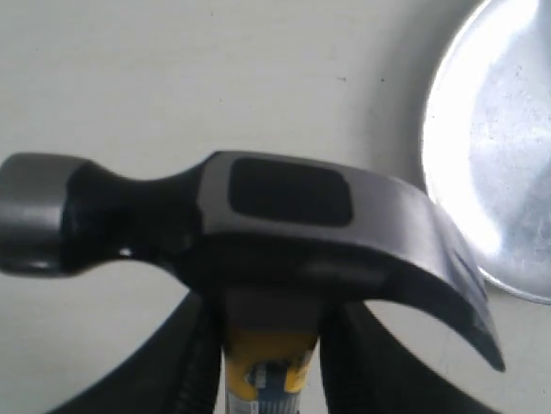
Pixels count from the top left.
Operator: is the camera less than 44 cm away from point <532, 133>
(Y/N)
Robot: Y
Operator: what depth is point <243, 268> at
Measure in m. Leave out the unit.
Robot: 0.08
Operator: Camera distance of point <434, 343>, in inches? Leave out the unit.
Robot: 12
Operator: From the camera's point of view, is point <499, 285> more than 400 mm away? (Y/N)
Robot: N
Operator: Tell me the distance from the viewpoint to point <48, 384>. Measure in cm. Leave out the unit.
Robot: 28
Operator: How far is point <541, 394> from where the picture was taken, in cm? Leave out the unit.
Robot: 31
